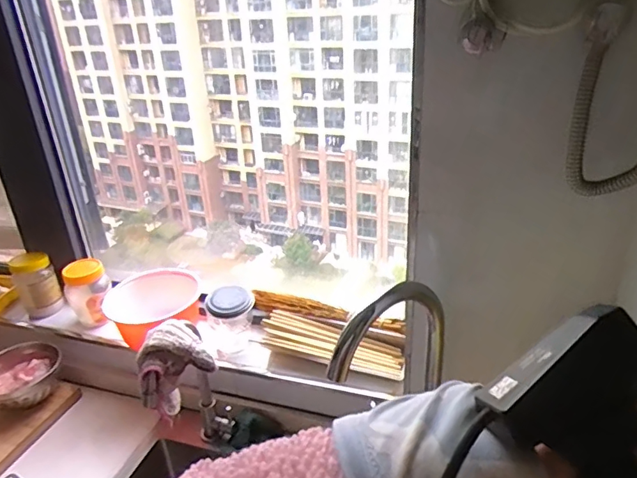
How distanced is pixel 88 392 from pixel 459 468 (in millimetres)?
951

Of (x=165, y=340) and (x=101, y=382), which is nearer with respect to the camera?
(x=165, y=340)

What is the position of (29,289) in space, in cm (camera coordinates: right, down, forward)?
(-57.0, 9.9, 98.9)

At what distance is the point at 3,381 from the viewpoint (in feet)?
2.98

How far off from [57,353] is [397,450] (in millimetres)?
924

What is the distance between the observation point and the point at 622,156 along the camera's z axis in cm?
51.5

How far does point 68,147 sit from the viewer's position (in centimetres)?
109.1

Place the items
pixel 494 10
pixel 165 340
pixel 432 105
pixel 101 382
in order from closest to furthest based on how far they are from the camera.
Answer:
pixel 494 10
pixel 432 105
pixel 165 340
pixel 101 382

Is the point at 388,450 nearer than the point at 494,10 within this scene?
Yes

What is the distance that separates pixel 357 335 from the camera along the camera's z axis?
1.804 ft

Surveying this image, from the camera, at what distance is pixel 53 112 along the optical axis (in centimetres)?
103.7

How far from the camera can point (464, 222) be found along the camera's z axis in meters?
0.65

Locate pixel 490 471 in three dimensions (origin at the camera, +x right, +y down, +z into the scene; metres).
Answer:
(0.070, 0.095, 0.204)

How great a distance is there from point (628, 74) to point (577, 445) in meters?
0.42

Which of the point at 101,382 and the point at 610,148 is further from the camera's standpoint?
the point at 101,382

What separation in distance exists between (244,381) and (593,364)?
2.491ft

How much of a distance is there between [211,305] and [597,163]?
61.3cm

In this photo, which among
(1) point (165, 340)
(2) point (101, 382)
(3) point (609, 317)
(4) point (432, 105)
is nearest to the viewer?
(3) point (609, 317)

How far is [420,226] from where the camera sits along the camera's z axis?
2.139ft

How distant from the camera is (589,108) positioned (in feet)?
1.63

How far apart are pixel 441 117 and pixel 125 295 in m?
0.65

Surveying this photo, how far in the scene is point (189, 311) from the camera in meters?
0.94

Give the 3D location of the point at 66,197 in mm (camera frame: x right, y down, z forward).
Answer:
(-572, -94, 1139)
